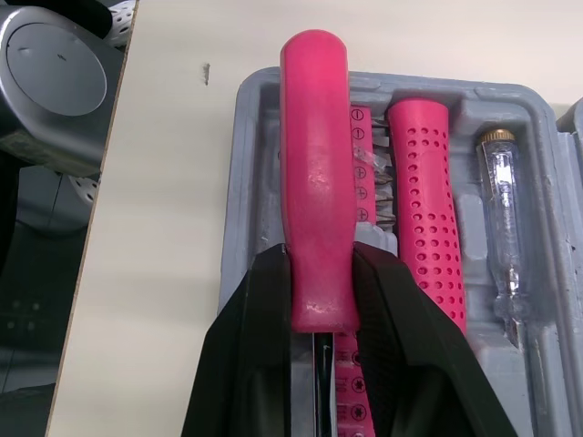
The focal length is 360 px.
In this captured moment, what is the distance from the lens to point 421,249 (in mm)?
117

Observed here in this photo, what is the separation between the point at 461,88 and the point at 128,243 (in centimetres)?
13.7

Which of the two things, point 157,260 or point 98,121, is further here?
point 98,121

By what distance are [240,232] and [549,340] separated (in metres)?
0.106

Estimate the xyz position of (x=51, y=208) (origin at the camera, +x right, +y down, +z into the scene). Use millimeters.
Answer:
(-557, -28, 816)

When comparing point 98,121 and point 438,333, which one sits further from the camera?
point 98,121

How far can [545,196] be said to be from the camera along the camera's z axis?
12.3 centimetres

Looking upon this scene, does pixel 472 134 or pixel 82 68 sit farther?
pixel 82 68

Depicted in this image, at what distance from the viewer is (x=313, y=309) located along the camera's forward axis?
0.274ft

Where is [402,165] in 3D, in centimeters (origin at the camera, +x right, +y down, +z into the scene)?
(4.0, -2.0, 12.8)

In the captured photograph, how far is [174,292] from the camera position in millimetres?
130

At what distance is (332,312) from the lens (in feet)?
0.274

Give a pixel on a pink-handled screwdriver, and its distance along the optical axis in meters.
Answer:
(314, 182), 0.092 meters

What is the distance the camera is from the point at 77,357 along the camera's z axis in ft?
0.406

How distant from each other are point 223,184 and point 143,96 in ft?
0.174

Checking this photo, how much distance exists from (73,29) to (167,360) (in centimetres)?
22.4

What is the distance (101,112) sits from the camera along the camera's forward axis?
233 millimetres

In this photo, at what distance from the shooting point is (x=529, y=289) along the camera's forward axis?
122mm

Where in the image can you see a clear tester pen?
[506,228]
